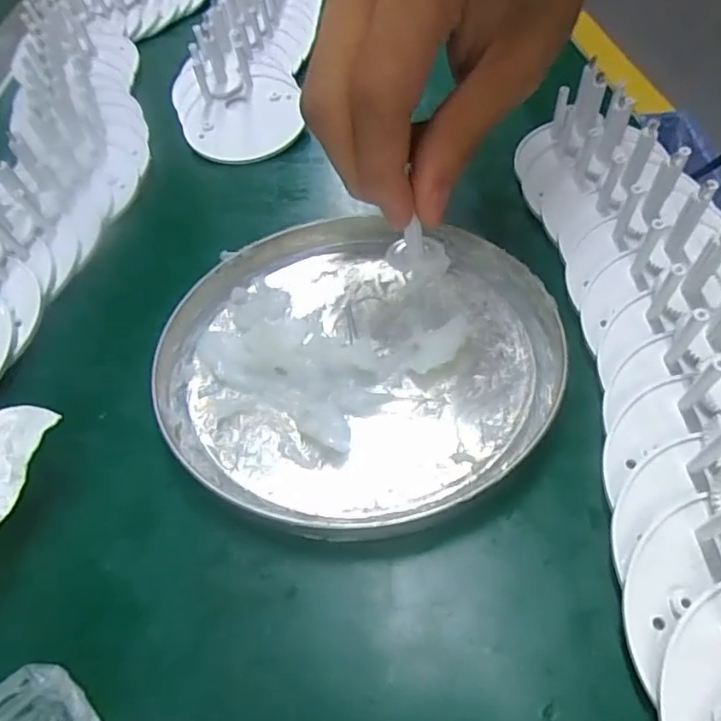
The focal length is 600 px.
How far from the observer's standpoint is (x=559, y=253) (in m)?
0.220

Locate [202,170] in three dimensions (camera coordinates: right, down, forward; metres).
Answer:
(-0.076, -0.091, 0.287)

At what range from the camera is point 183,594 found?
0.501ft

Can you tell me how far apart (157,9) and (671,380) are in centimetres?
41.6

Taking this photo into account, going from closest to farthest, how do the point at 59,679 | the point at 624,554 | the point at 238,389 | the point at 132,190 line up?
1. the point at 59,679
2. the point at 624,554
3. the point at 238,389
4. the point at 132,190

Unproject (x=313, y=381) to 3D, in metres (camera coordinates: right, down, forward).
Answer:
(-0.015, 0.007, 0.189)

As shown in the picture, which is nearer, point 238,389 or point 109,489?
point 109,489

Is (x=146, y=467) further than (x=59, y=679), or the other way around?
(x=146, y=467)

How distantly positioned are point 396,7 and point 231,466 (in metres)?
0.133

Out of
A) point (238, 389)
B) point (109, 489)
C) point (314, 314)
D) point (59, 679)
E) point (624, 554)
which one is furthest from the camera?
point (314, 314)

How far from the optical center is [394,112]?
0.551ft

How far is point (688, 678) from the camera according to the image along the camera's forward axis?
124 mm

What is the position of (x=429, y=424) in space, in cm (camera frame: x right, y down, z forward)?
(2.1, 1.9, 18.1)

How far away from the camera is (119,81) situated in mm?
333

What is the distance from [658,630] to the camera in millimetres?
131

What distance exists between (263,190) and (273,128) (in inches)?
1.72

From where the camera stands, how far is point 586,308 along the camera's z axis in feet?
0.649

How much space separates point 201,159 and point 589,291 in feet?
0.633

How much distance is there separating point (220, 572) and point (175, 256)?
0.452 ft

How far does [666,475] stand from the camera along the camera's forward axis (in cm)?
15.2

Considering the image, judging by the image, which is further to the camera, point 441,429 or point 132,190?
point 132,190

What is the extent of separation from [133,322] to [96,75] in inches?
7.41

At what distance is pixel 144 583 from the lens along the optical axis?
0.504ft
